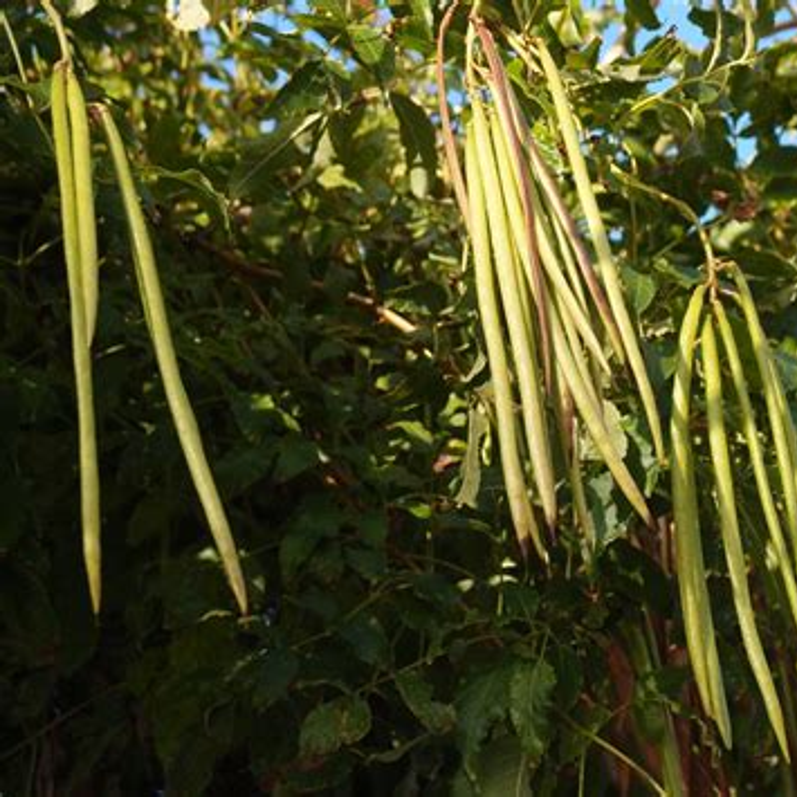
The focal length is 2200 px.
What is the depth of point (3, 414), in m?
1.602
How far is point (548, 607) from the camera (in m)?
1.664
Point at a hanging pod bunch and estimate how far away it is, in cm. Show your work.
Location: (79, 290)
Edge pixels: (66, 52), (97, 609)
Size in pixels = sqrt((97 - 66)**2 + (609 - 52)**2) = 558 px
True size ~ 29.0 cm
Distance from the camera = focal length * true size / size in pixels = 2200 * 29.0 / 558 = 114.3 cm
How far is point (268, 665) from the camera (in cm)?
158.5
